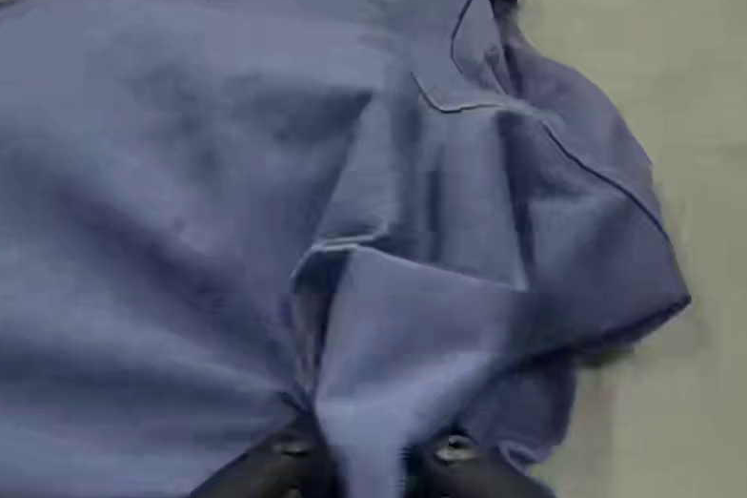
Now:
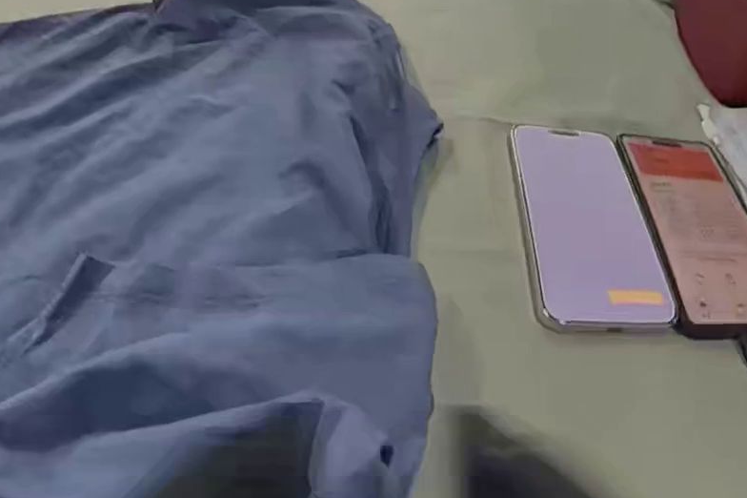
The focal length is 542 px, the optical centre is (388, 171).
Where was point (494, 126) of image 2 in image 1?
out of view
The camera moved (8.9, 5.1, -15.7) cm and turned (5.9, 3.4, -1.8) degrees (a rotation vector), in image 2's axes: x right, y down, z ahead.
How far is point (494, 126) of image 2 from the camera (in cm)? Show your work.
Match in image 1: out of view, so can't triangulate
Estimated depth: about 36.4 cm
